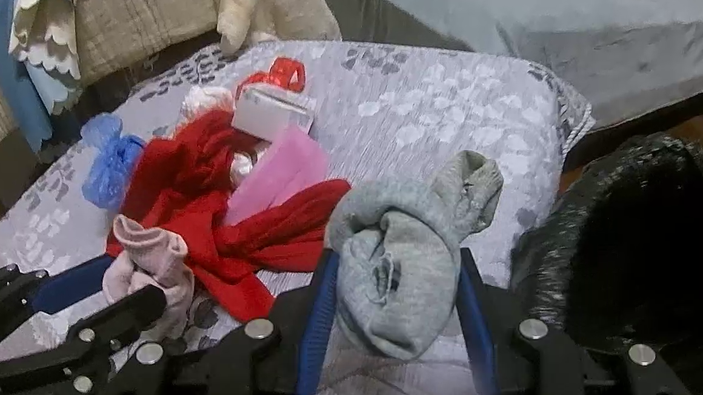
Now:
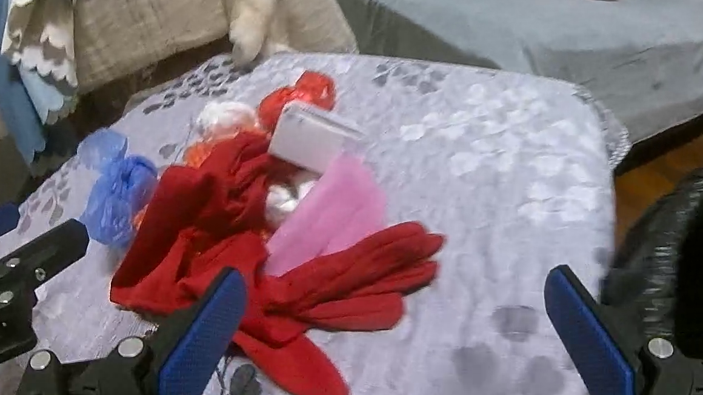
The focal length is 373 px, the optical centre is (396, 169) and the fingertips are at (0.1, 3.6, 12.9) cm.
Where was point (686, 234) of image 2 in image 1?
[606, 197]
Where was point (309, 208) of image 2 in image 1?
[260, 171]
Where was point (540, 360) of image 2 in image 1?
[441, 300]
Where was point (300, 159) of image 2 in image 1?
[257, 131]
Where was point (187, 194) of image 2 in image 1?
[165, 162]
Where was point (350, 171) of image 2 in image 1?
[294, 140]
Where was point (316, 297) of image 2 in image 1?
[261, 240]
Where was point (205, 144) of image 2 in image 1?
[188, 124]
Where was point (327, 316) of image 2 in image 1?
[272, 257]
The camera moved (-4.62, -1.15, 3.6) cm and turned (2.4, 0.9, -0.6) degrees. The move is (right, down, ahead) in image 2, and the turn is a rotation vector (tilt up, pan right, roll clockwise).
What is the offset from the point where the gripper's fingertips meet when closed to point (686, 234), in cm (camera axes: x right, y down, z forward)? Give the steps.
Same point in image 1: (606, 197)
Lens distortion: too large to triangulate
Depth by eye ≈ 17.0 cm
Right of the camera ≈ 17.4 cm
Down from the camera ≈ 3.9 cm
From the fingertips = (right, down, depth) − fingertips = (17.4, 3.9, 17.0) − (0.1, 3.6, 12.9) = (17.3, 0.3, 4.1) cm
If I closed now, would that point be between the fingertips? no
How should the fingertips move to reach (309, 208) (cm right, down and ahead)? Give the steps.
Same point in image 1: (260, 171)
Lens distortion: too large to triangulate
Depth by eye ≈ 19.6 cm
Right of the camera = (x − centre x) × depth / focal length = (309 − 396) × 19.6 / 373 = -4.6 cm
Down from the camera = (y − centre y) × depth / focal length = (208 − 169) × 19.6 / 373 = 2.0 cm
From the fingertips = (right, down, depth) − fingertips = (-4.6, 2.0, 19.6) − (0.1, 3.6, 12.9) = (-4.7, -1.6, 6.7) cm
If I closed now, would that point be between the fingertips? no
